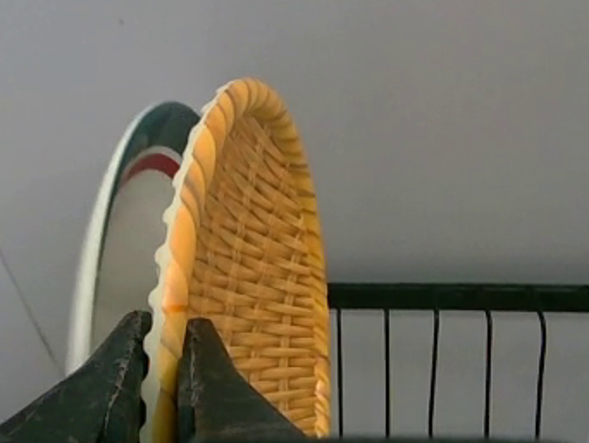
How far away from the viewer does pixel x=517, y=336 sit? 0.38 meters
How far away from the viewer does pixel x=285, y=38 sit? 0.28 meters
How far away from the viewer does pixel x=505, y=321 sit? 0.37 meters
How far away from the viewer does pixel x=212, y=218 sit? 0.18 meters
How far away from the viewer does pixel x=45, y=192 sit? 0.33 meters
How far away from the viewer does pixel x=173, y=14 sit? 0.27 meters
